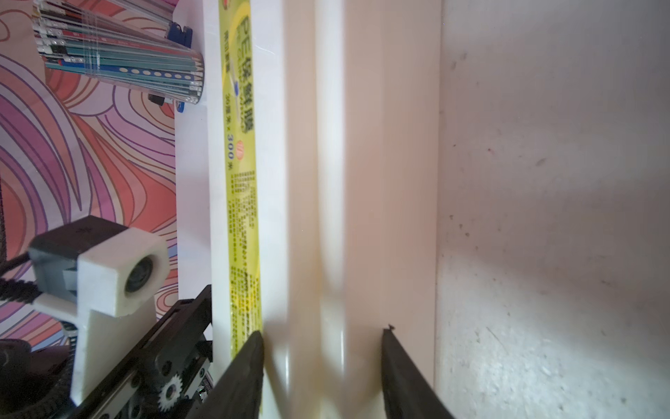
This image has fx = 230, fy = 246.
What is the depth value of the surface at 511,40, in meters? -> 0.112 m
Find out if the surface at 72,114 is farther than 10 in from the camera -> yes
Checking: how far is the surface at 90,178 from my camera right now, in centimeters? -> 51.5 cm
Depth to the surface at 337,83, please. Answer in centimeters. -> 7.1 cm
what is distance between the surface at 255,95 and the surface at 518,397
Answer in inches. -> 6.9 in
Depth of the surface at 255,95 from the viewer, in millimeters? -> 84 mm
